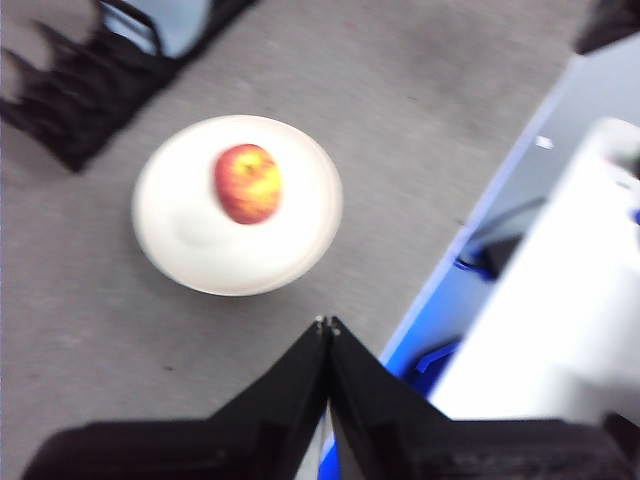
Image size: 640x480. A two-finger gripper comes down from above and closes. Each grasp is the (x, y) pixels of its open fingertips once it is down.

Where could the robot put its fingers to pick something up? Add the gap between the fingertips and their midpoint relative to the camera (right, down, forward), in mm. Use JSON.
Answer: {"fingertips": [[205, 197], [290, 170]], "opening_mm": 88, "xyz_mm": [-78, -56, 450]}

